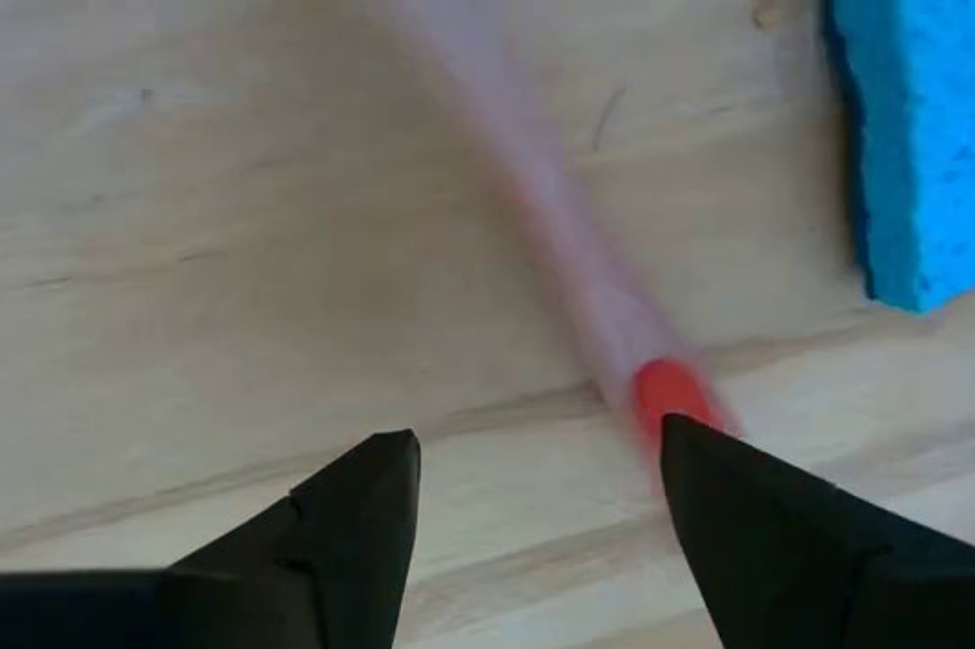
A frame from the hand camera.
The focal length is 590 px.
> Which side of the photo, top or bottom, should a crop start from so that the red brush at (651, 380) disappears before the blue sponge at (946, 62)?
Bottom
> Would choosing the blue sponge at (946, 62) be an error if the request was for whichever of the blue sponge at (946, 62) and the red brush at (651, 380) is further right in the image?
No
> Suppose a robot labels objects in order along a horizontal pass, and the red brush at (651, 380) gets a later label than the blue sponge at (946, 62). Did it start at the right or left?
Right
